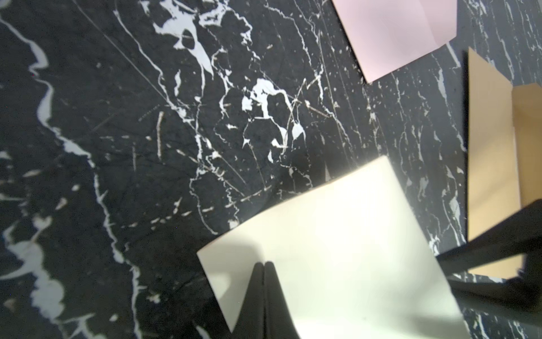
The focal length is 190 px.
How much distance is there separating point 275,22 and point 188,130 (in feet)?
0.27

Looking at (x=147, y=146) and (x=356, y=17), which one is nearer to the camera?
(x=147, y=146)

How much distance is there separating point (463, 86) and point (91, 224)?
319 millimetres

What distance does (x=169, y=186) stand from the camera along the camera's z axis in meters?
0.09

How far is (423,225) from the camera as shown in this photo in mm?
152

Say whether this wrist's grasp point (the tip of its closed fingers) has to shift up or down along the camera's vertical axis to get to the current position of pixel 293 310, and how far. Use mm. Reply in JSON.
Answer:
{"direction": "down", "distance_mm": 22}

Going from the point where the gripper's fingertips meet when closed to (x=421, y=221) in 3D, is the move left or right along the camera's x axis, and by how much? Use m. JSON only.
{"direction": "right", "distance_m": 0.125}

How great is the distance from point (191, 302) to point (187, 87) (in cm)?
9.5

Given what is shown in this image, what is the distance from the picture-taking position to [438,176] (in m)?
0.17

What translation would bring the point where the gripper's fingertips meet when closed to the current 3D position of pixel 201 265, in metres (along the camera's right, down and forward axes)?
(-0.030, -0.006, -0.006)

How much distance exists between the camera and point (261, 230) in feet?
0.33

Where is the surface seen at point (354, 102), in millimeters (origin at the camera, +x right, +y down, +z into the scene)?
(64, -42, 136)

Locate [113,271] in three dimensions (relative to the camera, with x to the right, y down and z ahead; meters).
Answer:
(-0.061, 0.040, 0.077)

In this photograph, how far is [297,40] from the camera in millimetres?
122

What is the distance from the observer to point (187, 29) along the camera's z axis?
0.317 feet

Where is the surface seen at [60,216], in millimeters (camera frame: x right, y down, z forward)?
(-78, 18, 72)

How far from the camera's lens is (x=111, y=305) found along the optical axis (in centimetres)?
7.5

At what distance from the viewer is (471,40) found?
212mm

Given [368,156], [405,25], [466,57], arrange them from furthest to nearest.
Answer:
1. [466,57]
2. [405,25]
3. [368,156]

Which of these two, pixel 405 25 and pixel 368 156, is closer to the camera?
pixel 368 156

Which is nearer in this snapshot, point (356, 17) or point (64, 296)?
point (64, 296)

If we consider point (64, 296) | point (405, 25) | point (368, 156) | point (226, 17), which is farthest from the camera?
point (405, 25)

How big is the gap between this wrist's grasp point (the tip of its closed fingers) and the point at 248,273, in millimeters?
9

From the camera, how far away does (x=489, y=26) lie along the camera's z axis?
234mm

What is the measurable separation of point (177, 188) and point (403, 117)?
174 millimetres

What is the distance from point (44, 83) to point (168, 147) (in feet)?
0.16

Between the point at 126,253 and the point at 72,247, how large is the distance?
18 mm
